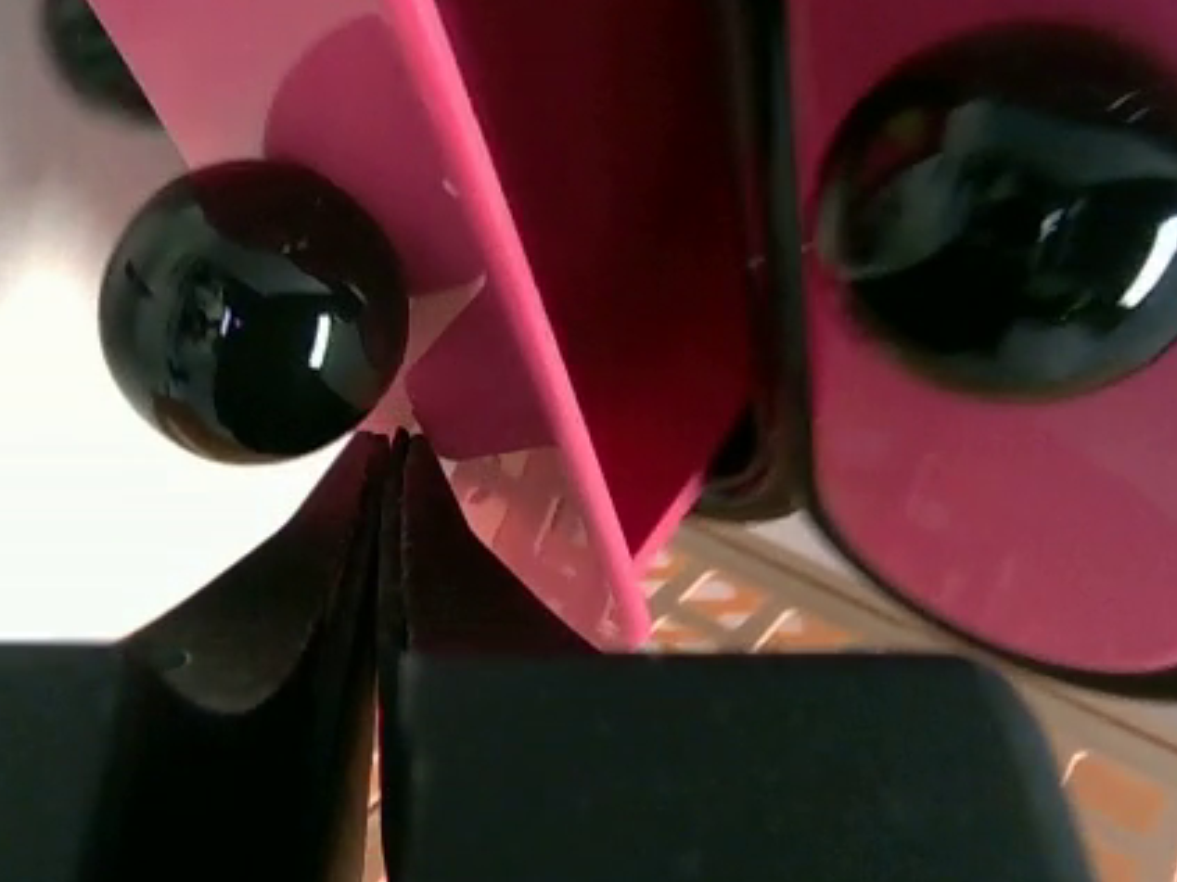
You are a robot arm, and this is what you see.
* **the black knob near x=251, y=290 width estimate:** 3 cm.
